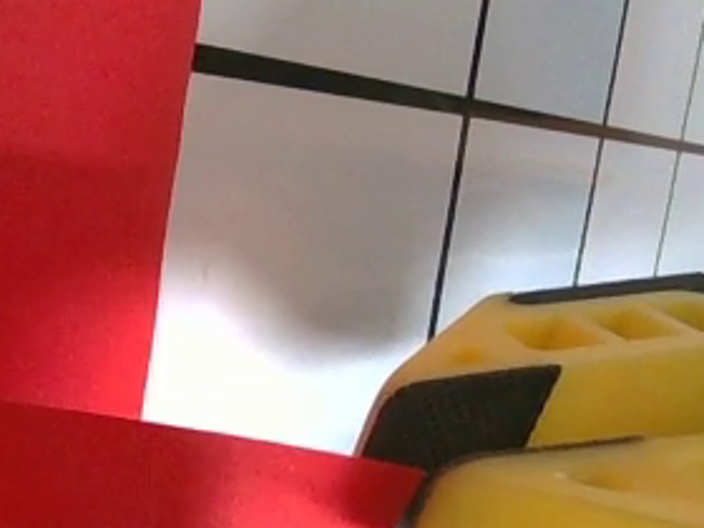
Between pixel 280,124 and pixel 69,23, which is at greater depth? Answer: pixel 280,124
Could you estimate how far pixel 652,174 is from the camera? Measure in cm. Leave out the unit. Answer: 37.1
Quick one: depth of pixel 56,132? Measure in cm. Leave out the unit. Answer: 11.6
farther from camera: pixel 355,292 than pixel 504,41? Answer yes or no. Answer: no
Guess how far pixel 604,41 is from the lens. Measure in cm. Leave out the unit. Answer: 29.3
